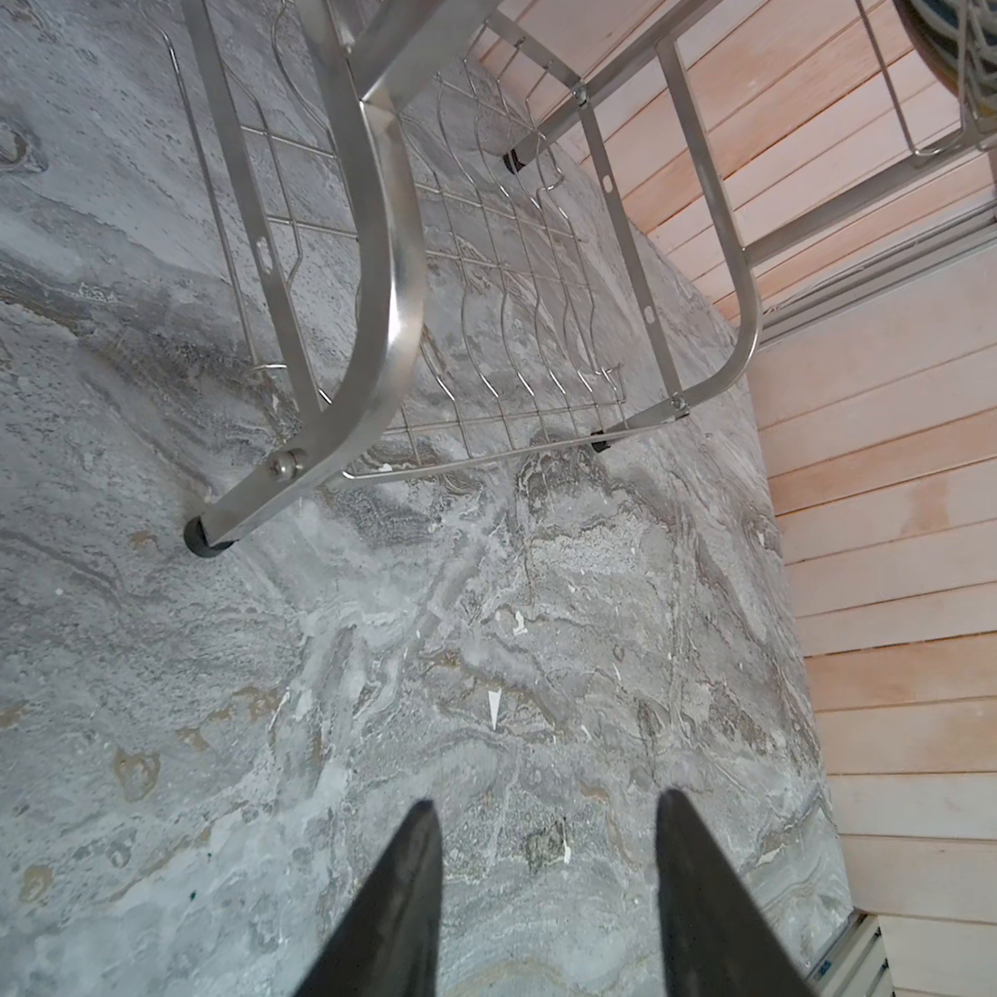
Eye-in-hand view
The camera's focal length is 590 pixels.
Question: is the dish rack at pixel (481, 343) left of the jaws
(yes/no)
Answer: Yes

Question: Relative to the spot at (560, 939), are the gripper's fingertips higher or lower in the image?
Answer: Higher

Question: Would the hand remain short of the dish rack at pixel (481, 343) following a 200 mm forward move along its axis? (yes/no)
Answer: Yes

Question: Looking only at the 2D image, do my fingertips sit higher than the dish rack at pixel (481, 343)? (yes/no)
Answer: No

